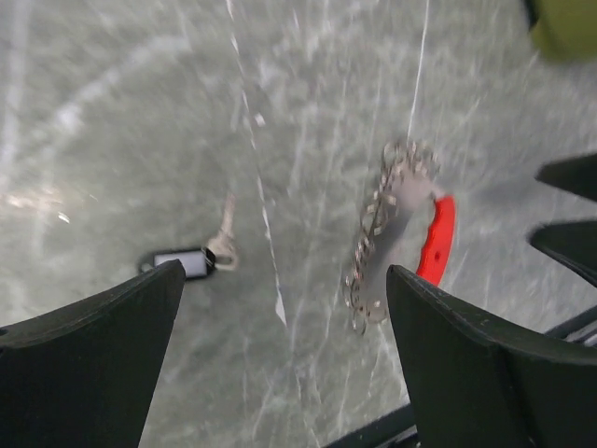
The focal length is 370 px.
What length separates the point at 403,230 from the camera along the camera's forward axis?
324mm

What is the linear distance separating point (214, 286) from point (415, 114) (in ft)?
0.77

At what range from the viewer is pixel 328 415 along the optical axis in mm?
285

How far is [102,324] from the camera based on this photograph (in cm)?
9.0

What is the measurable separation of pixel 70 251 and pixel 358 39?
273 mm

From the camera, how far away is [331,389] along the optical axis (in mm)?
287

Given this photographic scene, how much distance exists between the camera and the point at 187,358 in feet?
0.79

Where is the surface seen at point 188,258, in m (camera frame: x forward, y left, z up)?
(0.236, 0.070, -0.020)

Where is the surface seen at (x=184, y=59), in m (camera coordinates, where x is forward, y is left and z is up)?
(0.245, 0.076, 0.113)

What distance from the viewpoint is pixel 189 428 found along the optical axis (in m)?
0.24

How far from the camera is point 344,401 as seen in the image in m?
0.29

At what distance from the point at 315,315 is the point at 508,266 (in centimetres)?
23.7

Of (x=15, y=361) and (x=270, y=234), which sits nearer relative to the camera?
(x=15, y=361)

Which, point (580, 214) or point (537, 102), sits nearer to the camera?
point (537, 102)

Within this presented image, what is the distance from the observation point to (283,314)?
0.888ft

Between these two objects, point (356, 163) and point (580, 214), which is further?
point (580, 214)

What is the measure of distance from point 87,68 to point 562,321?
0.53 meters
